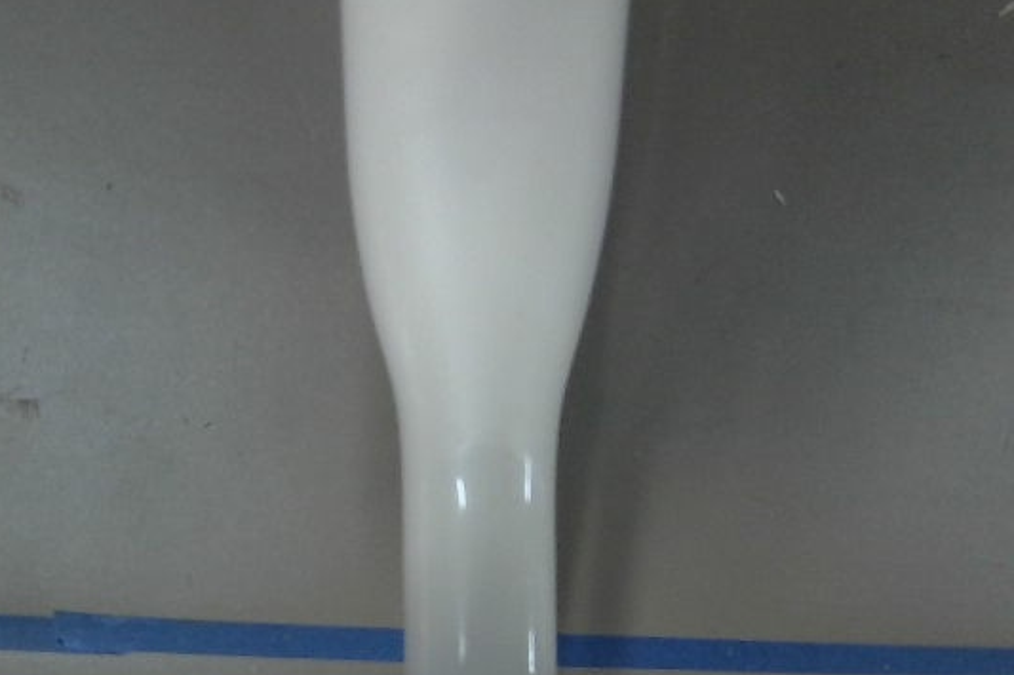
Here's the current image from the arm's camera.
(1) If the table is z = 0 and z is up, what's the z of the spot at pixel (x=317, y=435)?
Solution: 0.0cm
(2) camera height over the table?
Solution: 19.0cm
